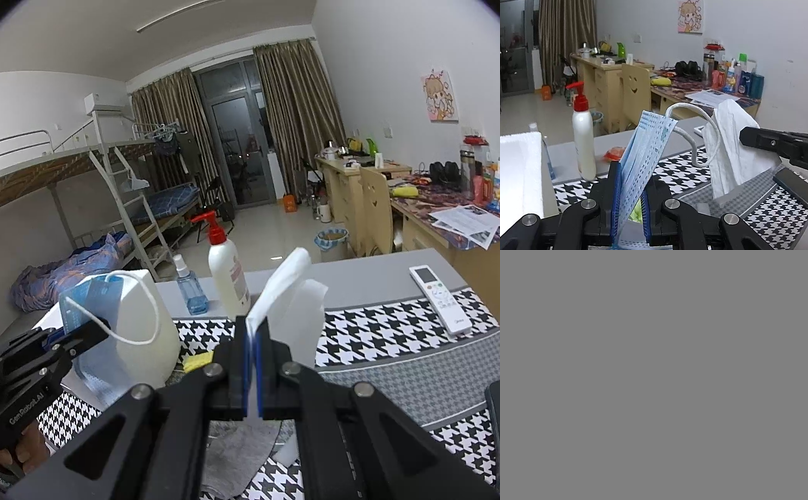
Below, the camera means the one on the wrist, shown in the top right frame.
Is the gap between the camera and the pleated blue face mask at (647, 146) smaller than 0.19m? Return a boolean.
True
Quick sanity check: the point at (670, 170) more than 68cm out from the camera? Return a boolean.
False
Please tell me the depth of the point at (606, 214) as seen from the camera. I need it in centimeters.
I'd estimate 7.6cm.
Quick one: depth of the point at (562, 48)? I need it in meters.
3.210m, roughly.
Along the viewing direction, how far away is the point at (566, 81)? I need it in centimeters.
I'd estimate 291.9cm.
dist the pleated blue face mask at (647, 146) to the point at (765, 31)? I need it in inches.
Approximately 50.6in.
